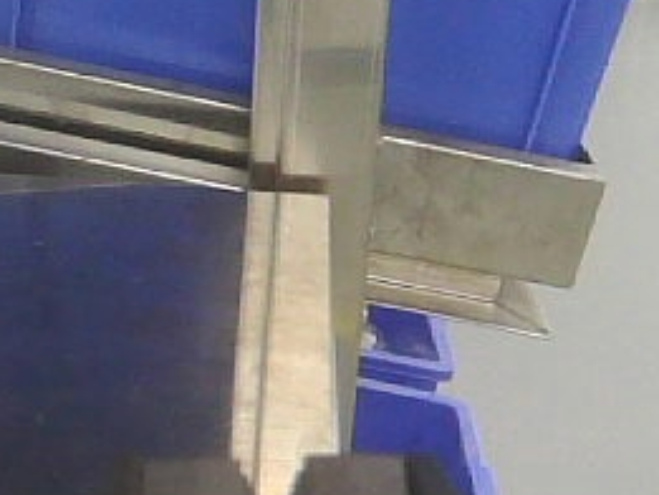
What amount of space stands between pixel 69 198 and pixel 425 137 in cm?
20.1

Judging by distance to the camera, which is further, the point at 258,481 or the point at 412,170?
the point at 412,170

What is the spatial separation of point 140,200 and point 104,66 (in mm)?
114

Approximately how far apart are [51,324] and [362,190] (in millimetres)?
211

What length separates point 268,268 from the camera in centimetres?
53.7

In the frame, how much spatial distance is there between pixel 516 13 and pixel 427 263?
5.86 inches

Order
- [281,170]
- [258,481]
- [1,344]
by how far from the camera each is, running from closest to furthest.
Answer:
[258,481], [1,344], [281,170]

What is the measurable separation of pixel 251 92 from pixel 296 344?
0.604ft

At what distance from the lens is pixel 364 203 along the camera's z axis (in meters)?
0.638

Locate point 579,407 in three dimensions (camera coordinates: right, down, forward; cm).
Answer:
(39.1, 25.1, 199.6)

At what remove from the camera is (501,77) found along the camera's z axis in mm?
684

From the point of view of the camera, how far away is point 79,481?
38.3 cm

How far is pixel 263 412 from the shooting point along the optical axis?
0.431 meters

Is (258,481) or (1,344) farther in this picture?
(1,344)

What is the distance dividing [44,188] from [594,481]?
4.458 ft

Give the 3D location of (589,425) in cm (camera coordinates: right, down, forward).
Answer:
(39.7, 27.2, 195.1)

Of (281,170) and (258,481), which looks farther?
(281,170)

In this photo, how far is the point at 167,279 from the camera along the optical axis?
52.0 centimetres

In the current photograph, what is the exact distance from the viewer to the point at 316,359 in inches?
18.57

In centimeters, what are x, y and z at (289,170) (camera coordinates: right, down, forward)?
(-2.1, -3.9, 63.2)

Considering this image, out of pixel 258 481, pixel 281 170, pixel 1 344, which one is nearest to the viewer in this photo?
pixel 258 481

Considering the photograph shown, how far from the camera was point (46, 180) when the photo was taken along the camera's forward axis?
0.612m

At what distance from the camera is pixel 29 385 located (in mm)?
431
